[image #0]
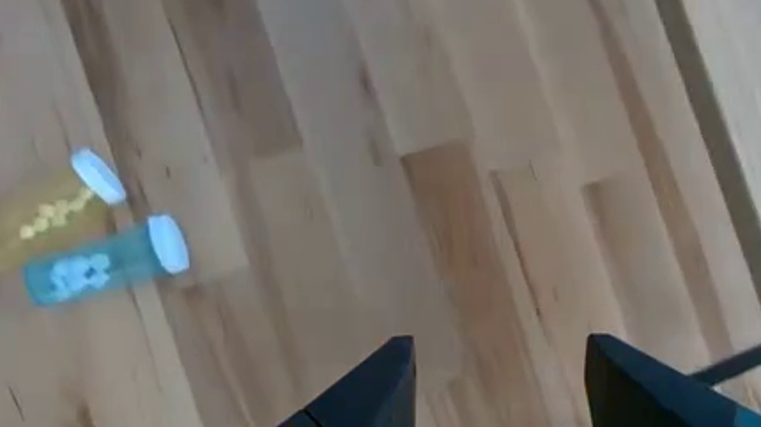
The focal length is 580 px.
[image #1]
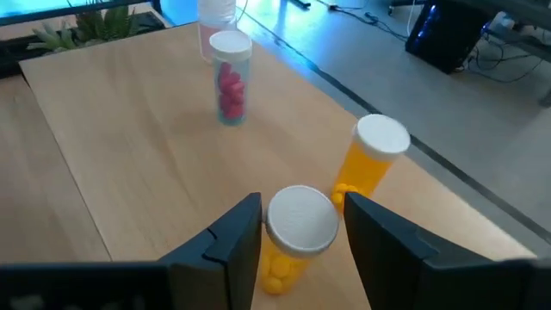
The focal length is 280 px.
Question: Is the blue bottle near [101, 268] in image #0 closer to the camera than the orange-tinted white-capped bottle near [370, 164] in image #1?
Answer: No.

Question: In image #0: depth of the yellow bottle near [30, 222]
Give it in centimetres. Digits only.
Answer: 26.4

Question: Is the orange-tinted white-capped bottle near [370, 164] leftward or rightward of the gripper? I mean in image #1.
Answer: right

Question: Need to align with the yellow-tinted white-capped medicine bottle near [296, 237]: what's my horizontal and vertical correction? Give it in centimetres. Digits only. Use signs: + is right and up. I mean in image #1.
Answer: [-0.5, -0.3]

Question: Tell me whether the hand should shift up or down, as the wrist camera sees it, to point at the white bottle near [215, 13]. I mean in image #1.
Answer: up

